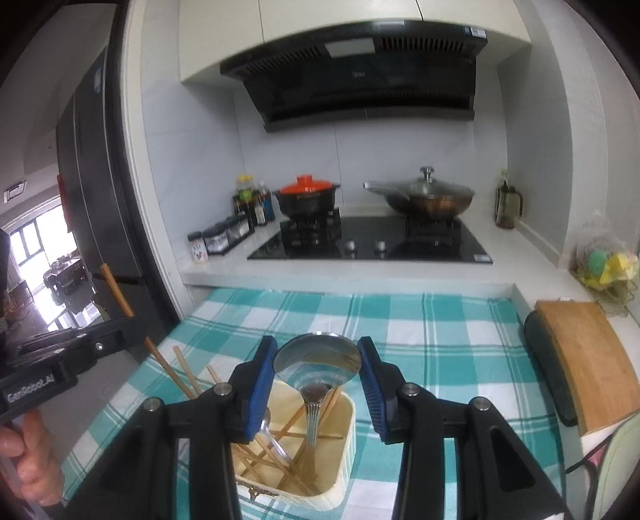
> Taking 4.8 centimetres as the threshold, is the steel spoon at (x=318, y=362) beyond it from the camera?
Yes
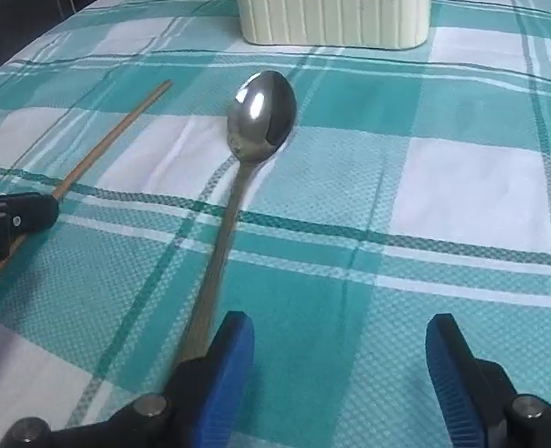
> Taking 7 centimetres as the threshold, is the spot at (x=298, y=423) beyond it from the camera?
Yes
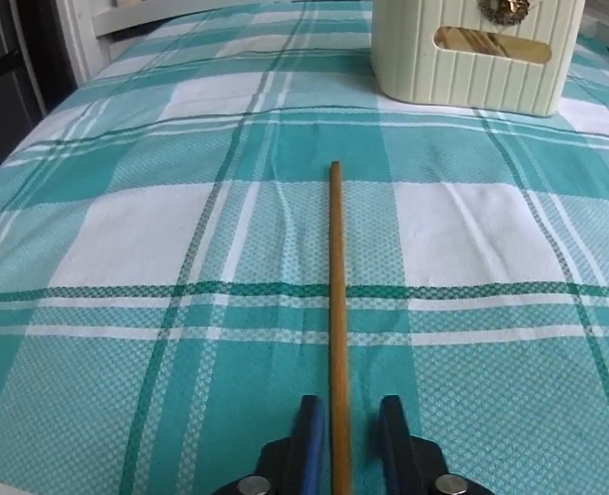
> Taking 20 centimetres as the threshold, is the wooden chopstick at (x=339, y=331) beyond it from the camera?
No
